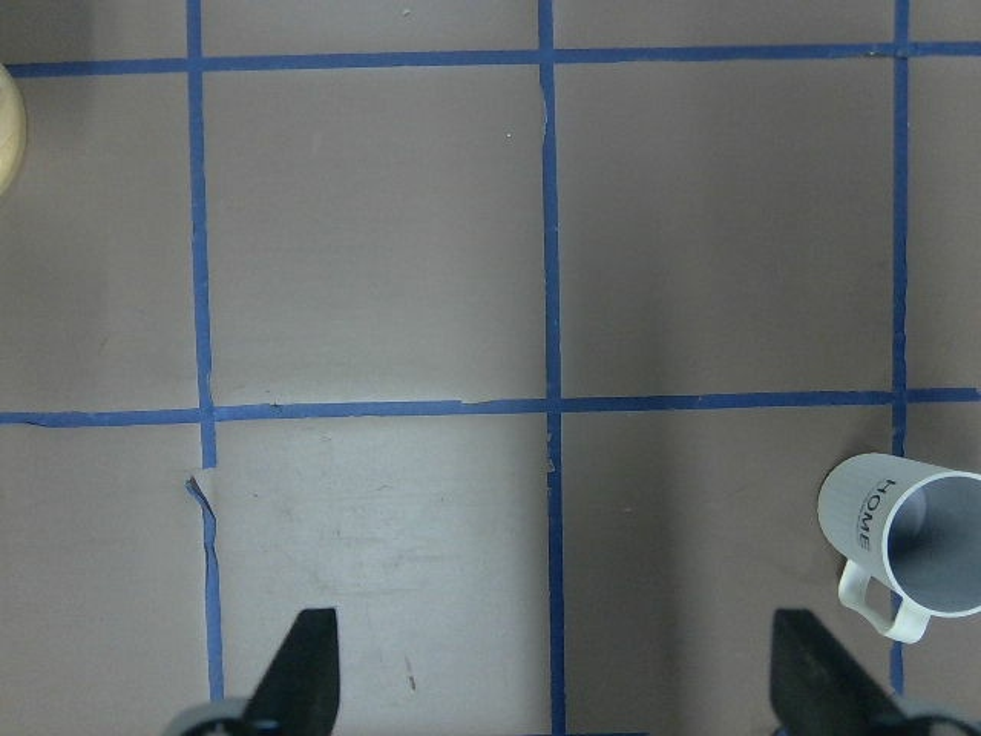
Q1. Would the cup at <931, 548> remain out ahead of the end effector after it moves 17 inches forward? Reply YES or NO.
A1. NO.

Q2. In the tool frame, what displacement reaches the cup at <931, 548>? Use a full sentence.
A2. Measured from the fingertips in the gripper frame, the cup at <931, 548> lies 10.7 inches right, 3.7 inches down and 11.8 inches forward.

